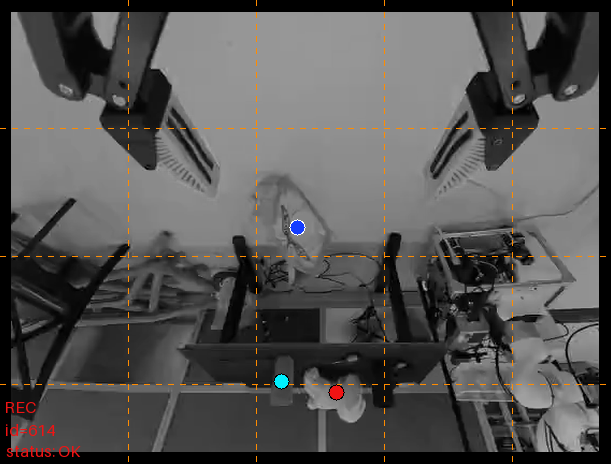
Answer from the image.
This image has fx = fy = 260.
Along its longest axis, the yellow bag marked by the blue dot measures 489 millimetres.
